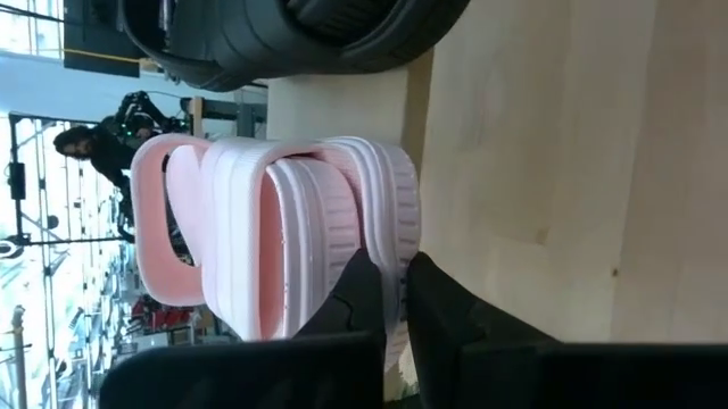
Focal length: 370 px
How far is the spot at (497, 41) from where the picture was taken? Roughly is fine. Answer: Approx. 28 centimetres
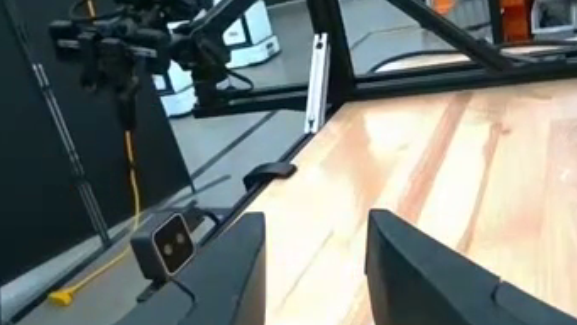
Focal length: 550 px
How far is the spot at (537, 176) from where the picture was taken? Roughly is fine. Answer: Approx. 49 centimetres
